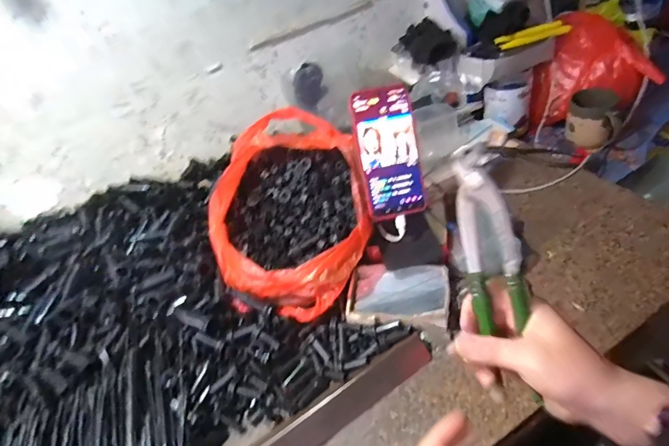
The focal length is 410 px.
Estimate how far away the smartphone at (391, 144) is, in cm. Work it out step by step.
Edges: (376, 87), (401, 215)
True size across the line of sight ≈ 16.8 cm
Size in the image = sqrt((401 - 376)^2 + (215 - 87)^2) = 130 px
Depth = focal length * true size / size in the image = 410 * 16.8 / 130 = 53.0 cm
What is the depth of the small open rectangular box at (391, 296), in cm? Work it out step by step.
Edges: (348, 291), (450, 296)
True size across the line of sight ≈ 13.1 cm
Size in the image = sqrt((450 - 348)^2 + (296 - 291)^2) = 102 px
Depth = focal length * true size / size in the image = 410 * 13.1 / 102 = 52.7 cm
